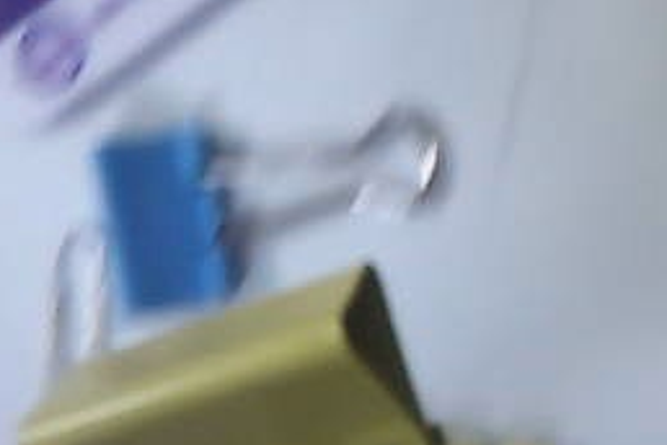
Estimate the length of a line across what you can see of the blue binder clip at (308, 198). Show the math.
True span ≈ 4.8 cm
Endpoints: (103, 228), (438, 180)
Span in the image = sqrt((438 - 103)^2 + (228 - 180)^2) = 338 px
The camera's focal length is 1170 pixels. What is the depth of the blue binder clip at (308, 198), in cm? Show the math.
Distance = focal length * true span / span in the image = 1170 * 4.8 / 338 = 16.6 cm
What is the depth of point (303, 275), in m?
0.172
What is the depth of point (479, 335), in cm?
16.8
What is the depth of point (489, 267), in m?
0.168
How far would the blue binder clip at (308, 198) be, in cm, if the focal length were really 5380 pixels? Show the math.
Distance = focal length * true span / span in the image = 5380 * 4.8 / 338 = 76.4 cm
